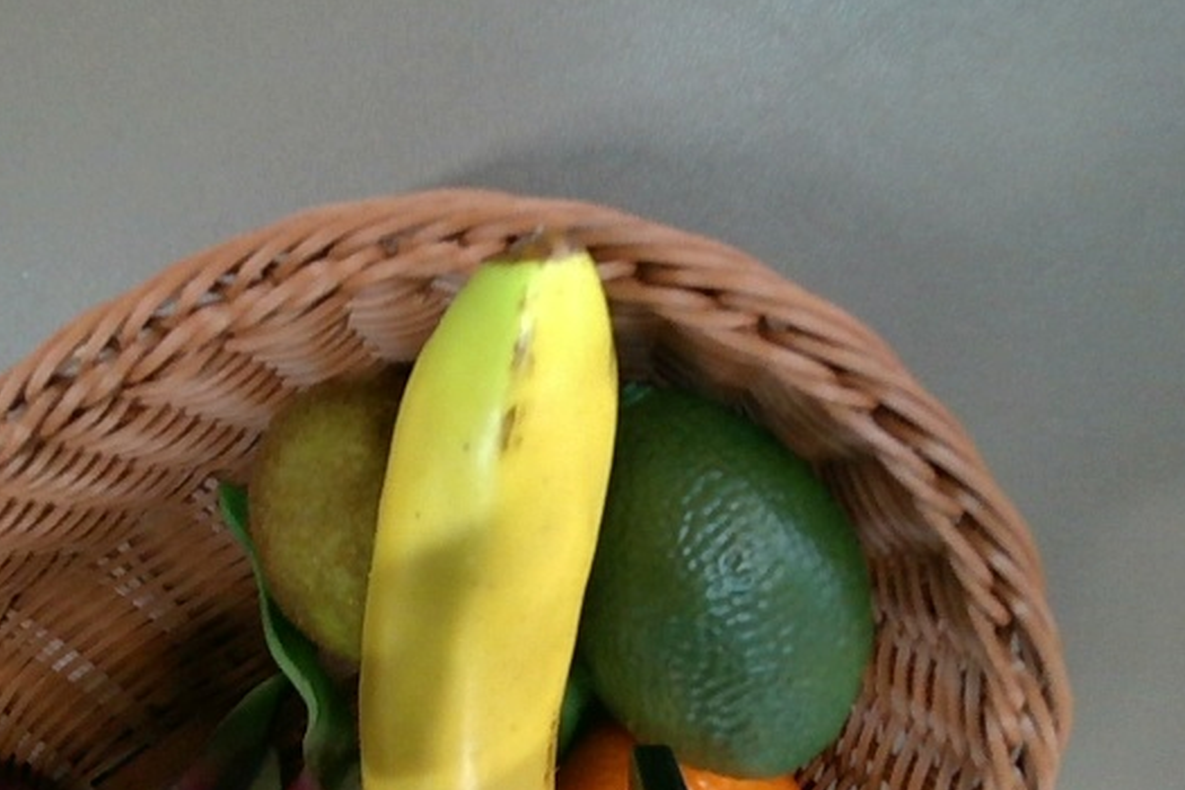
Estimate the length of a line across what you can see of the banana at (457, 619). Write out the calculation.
True size ~ 3.8 cm
Endpoints: (367, 615), (577, 625)
Apparent size = sqrt((577 - 367)**2 + (625 - 615)**2) = 210 px
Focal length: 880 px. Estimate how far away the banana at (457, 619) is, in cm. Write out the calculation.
Depth = focal length * true size / apparent size = 880 * 3.8 / 210 = 15.9 cm
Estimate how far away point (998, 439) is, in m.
0.227
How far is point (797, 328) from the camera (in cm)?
15.7
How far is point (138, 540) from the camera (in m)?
0.244
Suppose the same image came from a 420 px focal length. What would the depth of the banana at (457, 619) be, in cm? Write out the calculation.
Depth = focal length * true size / apparent size = 420 * 3.8 / 210 = 7.6 cm
